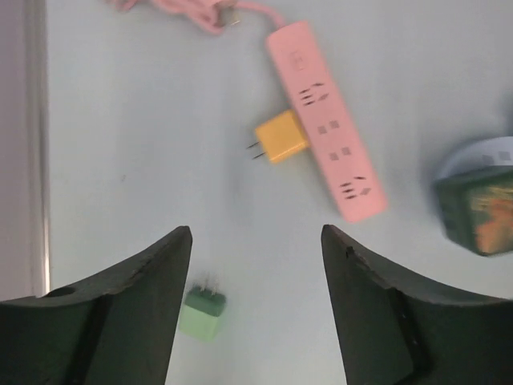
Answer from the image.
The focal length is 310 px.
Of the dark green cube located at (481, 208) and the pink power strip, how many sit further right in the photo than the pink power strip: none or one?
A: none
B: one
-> B
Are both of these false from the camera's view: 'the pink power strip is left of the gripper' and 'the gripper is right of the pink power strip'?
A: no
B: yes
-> B
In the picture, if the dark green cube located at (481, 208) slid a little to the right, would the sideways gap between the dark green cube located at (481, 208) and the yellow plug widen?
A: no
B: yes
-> B
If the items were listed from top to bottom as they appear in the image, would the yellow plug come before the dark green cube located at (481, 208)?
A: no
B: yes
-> B
